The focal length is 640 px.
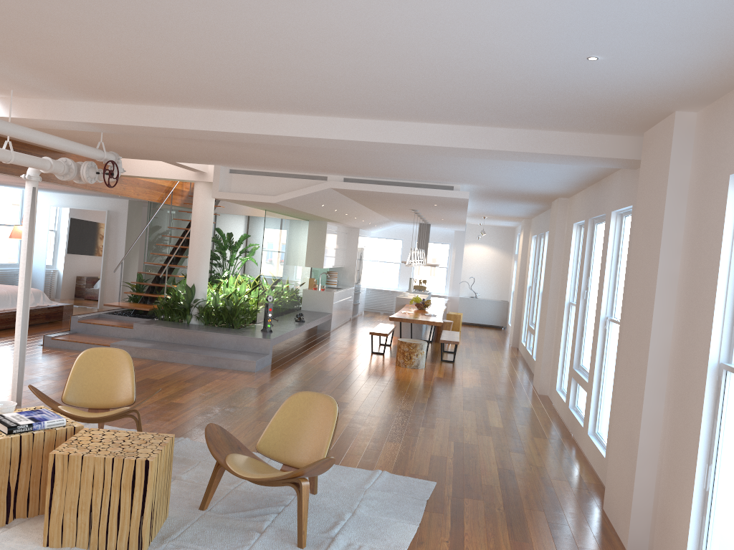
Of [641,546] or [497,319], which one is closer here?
[641,546]

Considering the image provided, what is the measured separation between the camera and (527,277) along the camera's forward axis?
12.8 meters

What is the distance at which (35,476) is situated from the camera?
373 cm

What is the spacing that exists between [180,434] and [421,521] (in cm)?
242

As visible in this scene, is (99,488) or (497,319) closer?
(99,488)

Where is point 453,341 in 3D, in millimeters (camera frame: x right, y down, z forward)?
(1431, 1111, 10533)

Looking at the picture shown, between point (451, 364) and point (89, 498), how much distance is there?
25.2 ft

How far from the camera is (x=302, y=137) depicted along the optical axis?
5.19m

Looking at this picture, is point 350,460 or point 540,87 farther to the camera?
point 350,460

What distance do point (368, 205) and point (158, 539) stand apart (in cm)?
803

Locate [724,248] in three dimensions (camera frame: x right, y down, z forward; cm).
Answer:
(189, -14, 335)

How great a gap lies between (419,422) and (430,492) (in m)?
1.97

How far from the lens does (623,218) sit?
5921 mm

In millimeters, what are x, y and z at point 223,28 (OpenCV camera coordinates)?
(-717, -1232, 3171)

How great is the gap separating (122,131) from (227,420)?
9.39 ft

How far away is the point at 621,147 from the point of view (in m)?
4.79

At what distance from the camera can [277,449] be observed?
4.29 metres

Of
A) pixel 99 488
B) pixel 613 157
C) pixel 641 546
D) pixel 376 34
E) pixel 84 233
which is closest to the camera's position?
pixel 376 34

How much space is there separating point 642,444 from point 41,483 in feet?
12.1

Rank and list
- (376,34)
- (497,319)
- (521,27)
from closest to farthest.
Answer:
(521,27)
(376,34)
(497,319)

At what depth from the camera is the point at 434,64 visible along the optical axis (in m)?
3.44

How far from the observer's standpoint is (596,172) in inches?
242

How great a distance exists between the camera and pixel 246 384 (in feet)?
25.4
